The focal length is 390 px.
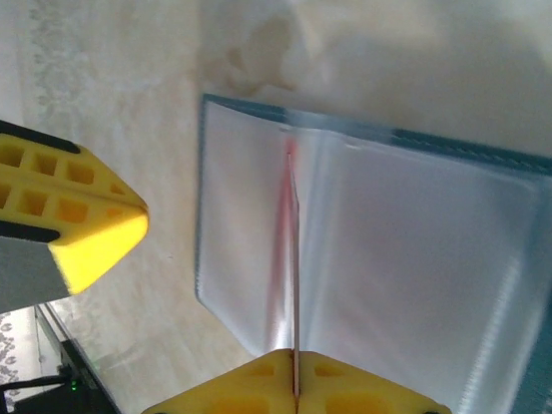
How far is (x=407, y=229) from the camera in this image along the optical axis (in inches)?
4.35

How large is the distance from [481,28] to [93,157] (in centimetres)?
14.3

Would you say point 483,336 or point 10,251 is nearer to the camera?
point 483,336

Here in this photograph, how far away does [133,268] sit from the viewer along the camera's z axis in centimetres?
28.3

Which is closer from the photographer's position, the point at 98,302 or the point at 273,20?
the point at 273,20

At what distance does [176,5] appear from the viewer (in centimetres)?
20.0

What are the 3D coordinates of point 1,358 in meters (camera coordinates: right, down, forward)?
(-0.445, 0.246, 0.636)

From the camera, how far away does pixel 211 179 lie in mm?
189

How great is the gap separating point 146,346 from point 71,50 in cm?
25.5

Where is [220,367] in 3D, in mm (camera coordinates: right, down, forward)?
(-29, 84, 202)

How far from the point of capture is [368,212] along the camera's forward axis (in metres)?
0.120

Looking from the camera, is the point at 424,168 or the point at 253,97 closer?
the point at 424,168

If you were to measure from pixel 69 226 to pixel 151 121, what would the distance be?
11.3 cm

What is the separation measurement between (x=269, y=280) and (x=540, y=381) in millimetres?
100

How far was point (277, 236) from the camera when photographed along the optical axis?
15.5 cm

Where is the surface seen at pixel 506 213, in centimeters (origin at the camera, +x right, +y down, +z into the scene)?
(5.4, 0.2, 8.9)

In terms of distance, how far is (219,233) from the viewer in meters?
0.189

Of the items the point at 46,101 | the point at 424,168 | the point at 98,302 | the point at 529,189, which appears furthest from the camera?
the point at 46,101

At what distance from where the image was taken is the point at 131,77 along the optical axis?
9.89 inches

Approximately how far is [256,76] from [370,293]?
0.094 meters

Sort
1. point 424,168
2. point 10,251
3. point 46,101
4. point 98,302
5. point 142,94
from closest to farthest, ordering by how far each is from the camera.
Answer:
point 424,168 < point 10,251 < point 142,94 < point 98,302 < point 46,101

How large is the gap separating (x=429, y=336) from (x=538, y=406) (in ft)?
0.096

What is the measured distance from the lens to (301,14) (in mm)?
135
